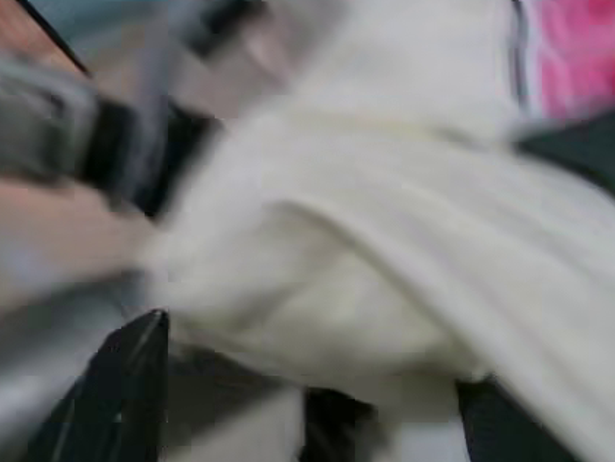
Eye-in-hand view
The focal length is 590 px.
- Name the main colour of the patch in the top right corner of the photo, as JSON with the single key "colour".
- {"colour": "pink"}
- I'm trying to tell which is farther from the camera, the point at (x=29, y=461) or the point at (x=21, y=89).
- the point at (x=21, y=89)
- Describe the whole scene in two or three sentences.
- A blurry close-up shows pale, cream-coloured fabric folded and draped across most of the view. Dark gripper parts show along the bottom edge, and grey and black hardware is at the upper left. A bright pink patch with a white edge is in the top right corner.
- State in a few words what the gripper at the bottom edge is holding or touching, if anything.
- Apparently some pale, folded cloth
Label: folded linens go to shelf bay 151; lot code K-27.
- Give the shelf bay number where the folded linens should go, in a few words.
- Shelf bay 151
